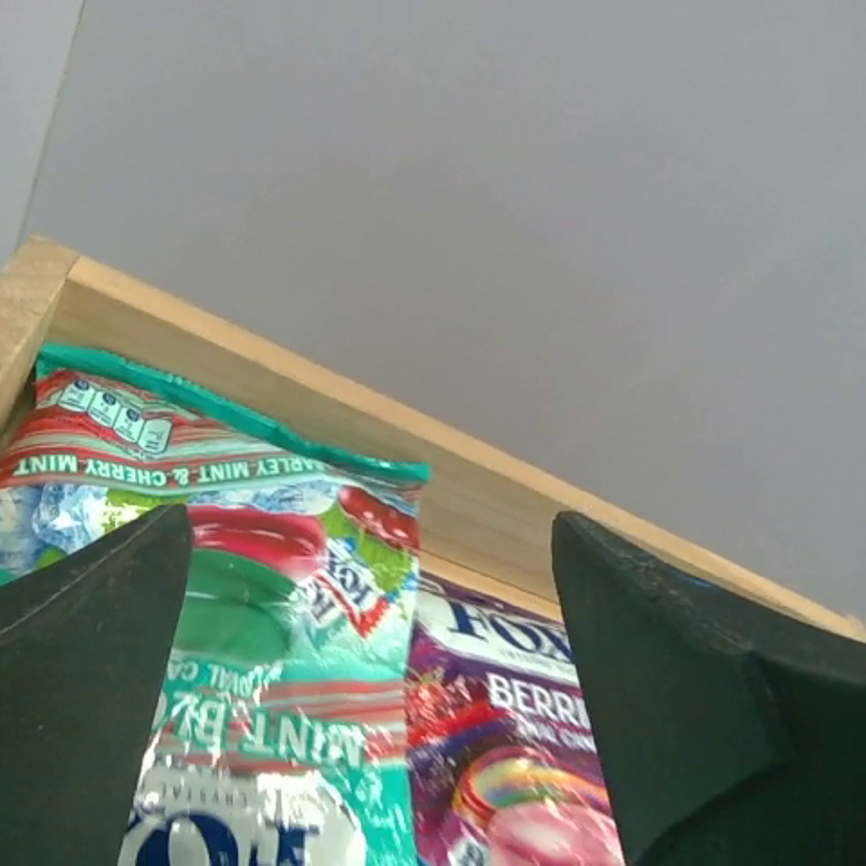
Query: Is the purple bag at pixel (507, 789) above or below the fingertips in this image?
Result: below
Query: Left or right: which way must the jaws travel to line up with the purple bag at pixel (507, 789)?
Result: right
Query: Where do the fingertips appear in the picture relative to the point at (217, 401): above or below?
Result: below
